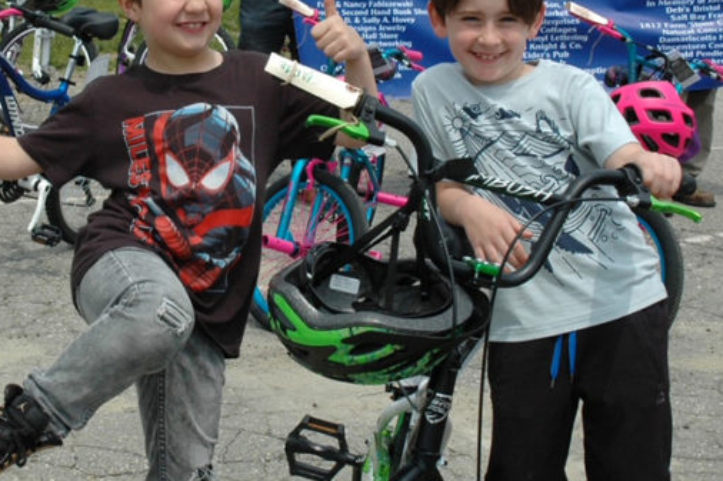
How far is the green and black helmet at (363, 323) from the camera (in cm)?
228.7
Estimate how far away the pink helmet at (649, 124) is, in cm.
310.5
